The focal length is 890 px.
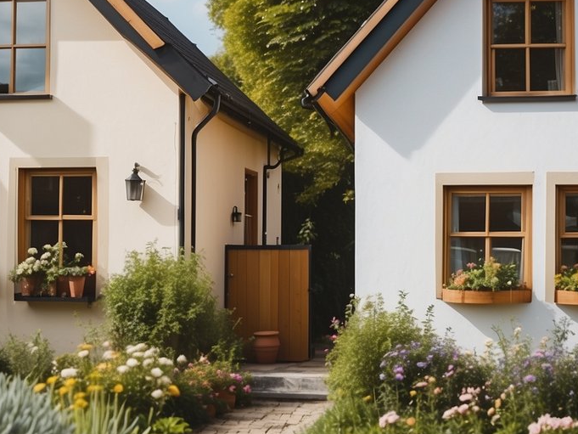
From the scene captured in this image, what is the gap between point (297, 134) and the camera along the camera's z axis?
1753 centimetres

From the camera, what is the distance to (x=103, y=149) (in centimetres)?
1138

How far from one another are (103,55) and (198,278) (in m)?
3.10

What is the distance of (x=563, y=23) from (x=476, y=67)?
3.79 ft

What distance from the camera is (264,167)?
16.5 m

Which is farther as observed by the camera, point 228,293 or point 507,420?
point 228,293

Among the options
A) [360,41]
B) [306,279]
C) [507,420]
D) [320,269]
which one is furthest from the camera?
[320,269]

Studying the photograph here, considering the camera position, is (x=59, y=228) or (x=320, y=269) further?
(x=320, y=269)

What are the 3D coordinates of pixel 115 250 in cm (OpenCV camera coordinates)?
(-222, 42, 1134)

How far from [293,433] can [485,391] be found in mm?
1884

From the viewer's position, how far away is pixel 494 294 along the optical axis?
10113mm

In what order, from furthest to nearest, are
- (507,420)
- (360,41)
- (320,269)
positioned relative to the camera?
(320,269), (360,41), (507,420)

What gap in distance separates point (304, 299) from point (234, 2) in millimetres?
8661

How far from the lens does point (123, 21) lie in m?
10.9

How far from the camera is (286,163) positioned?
18.5m

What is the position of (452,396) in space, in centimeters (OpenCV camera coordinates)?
(154, 168, 851)

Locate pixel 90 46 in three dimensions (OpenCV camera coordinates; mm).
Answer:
(-2566, -2203, 11387)

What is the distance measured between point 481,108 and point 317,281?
7.22m

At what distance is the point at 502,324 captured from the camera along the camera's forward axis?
34.2ft

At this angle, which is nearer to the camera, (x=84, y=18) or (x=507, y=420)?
(x=507, y=420)

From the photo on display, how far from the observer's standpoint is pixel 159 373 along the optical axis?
8008 mm

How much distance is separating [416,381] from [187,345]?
3143mm

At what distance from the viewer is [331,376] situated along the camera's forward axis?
357 inches
